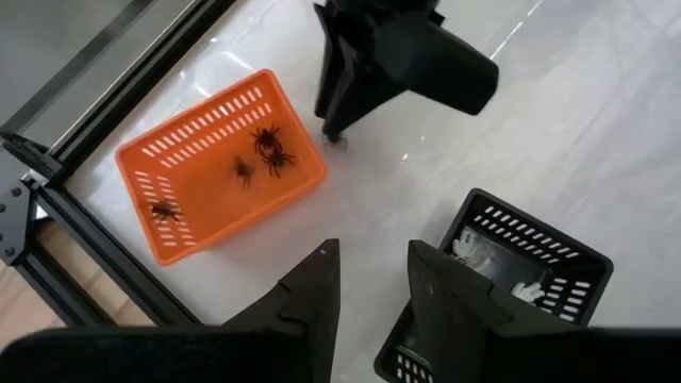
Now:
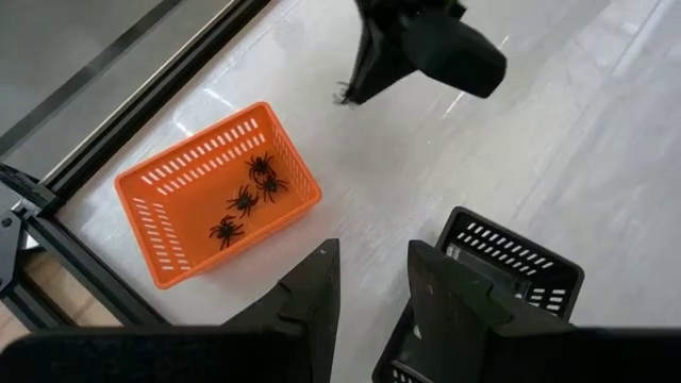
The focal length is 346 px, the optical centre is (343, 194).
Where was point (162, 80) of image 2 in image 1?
[164, 44]
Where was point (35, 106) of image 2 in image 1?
[58, 70]
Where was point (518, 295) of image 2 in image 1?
[536, 284]
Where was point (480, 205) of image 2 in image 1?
[502, 184]
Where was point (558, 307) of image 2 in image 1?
[580, 302]
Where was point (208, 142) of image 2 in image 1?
[209, 112]
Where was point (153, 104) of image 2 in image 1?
[156, 71]
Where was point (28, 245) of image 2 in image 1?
[38, 215]
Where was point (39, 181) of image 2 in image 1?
[46, 151]
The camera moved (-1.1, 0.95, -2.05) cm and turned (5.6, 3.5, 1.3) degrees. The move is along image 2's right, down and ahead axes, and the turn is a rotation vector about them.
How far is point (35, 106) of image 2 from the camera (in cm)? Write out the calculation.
Match in image 1: (58, 70)
Lens distortion: small
Without the rotation = (58, 70) rotated by (-5.6, -3.5, -1.3) degrees = (27, 108)
Parallax in x = 27 − 35 = -8 px, too small to triangulate
Depth by eye ≈ 147.2 cm
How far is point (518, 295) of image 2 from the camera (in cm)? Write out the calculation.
Match in image 1: (536, 284)
Lens distortion: small
Without the rotation = (536, 284) rotated by (-5.6, -3.5, -1.3) degrees = (517, 313)
Parallax in y = 313 − 295 = 18 px
Pixels from centre = 313 − 194 = 119 px
Depth = (focal length × move down − pixels from centre × move ahead) / parallax = (346 × 0.95 − 119 × (-2.05)) / 18 = (328.7 − (-243.95)) / 18 = 572.65 / 18 = 31.8 cm
